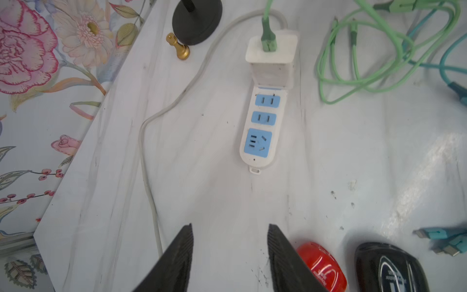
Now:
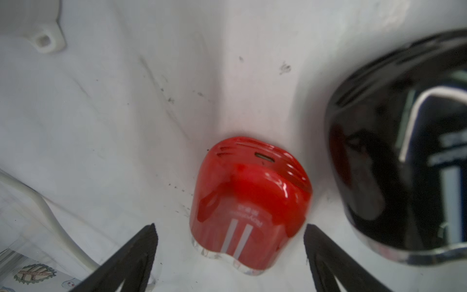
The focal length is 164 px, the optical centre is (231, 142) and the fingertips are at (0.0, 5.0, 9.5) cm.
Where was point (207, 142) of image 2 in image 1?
[302, 238]
